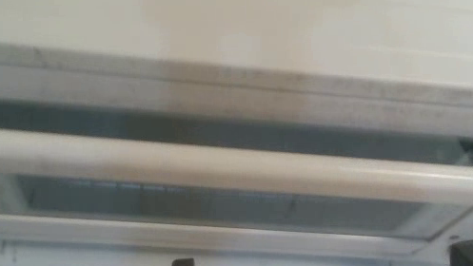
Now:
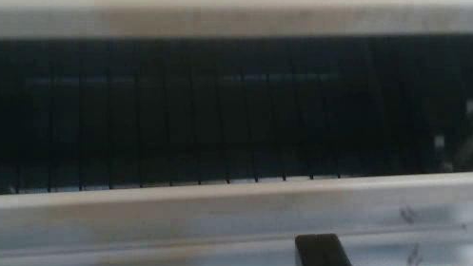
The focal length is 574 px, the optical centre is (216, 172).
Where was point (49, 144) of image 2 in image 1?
hidden
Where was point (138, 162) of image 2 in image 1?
hidden
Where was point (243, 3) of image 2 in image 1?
[261, 70]
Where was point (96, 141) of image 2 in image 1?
hidden
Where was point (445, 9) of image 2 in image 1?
[401, 87]
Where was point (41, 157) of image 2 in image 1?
hidden
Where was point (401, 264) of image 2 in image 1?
out of view
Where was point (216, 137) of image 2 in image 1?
hidden
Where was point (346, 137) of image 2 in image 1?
hidden
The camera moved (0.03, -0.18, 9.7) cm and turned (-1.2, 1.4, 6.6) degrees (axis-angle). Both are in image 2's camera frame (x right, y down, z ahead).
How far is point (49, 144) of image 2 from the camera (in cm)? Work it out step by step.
In image 1: hidden, so can't triangulate
Estimated depth ≈ 45.6 cm
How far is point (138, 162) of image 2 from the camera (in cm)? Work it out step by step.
In image 1: hidden, so can't triangulate
Estimated depth ≈ 46.0 cm
